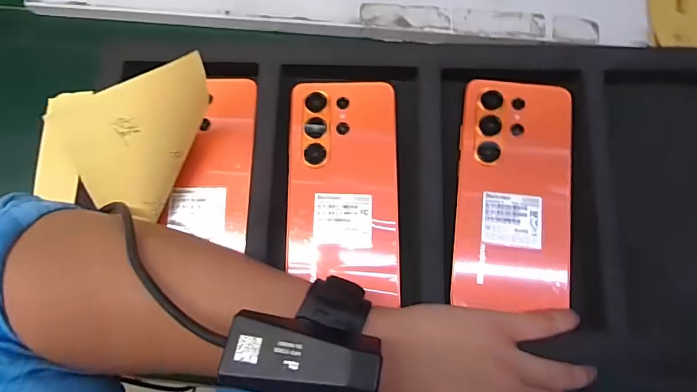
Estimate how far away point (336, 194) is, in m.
0.303
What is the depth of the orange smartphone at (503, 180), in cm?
30.2
